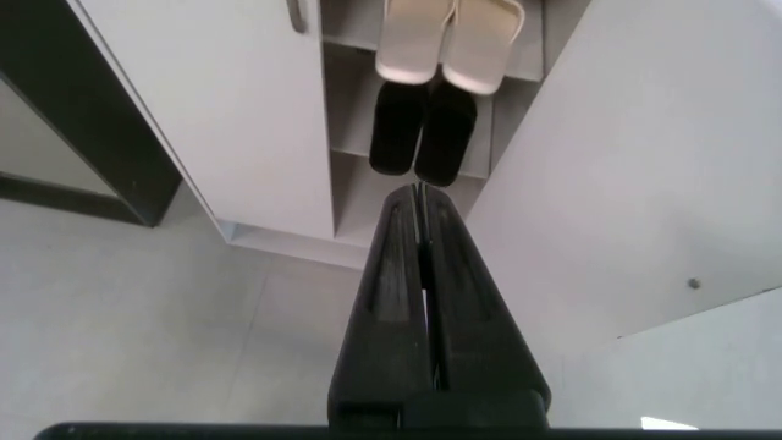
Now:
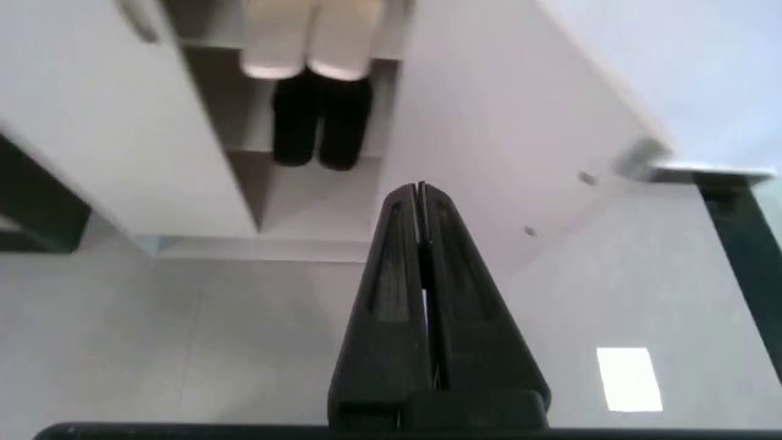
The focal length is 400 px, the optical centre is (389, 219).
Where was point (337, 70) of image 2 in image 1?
[471, 81]
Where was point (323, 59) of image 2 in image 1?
[457, 69]
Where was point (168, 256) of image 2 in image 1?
[240, 245]
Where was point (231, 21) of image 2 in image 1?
[367, 23]
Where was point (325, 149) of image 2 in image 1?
[424, 162]
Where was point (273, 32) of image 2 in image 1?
[408, 38]
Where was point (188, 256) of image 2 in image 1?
[260, 248]
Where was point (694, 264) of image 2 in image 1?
out of view
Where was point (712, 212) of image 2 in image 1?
out of view
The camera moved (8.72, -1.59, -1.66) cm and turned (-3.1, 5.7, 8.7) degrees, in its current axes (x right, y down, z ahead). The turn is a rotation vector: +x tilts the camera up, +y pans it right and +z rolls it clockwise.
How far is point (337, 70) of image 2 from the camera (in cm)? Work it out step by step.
Match in image 1: (471, 81)
Lens distortion: small
Corrected for the turn = (471, 81) rotated by (3.1, -5.7, -8.7) degrees = (408, 50)
Shift in x = 408 − 337 = 71 px
Pixels from centre = 408 − 389 = 19 px
Depth = (focal length × move right − pixels from centre × move ahead) / shift = (400 × 8.72 − 19 × (-1.66)) / 71 = (3488 − (-31.54)) / 71 = 3519.54 / 71 = 49.6 cm
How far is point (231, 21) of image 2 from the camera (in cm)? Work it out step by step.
Match in image 1: (367, 23)
Lens distortion: small
Corrected for the turn = (367, 23) rotated by (3.1, -5.7, -8.7) degrees = (293, 1)
Shift in x = 293 − 231 = 62 px
Pixels from centre = 293 − 389 = -96 px
Depth = (focal length × move right − pixels from centre × move ahead) / shift = (400 × 8.72 − (-96) × (-1.66)) / 62 = (3488 − 159.36) / 62 = 3328.64 / 62 = 53.7 cm
